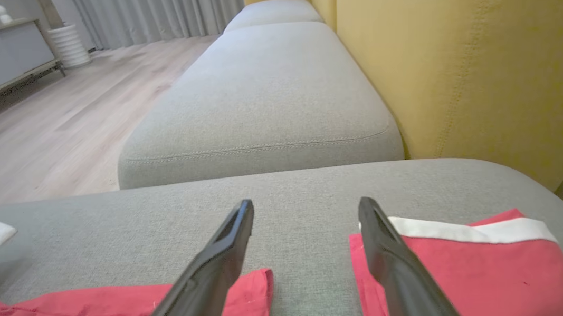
Input: What depth does the camera see the point at (x=158, y=227) at?
Output: 271 millimetres
Input: Between the point at (x=196, y=2) and the point at (x=393, y=292), how far is it?
Output: 3702 millimetres
Input: Is it the point at (x=393, y=292) or the point at (x=535, y=121) that's farther from the camera?
Output: The point at (x=535, y=121)
Input: Checking: how far is the point at (x=109, y=142) from my camera right now?
Output: 1315 millimetres
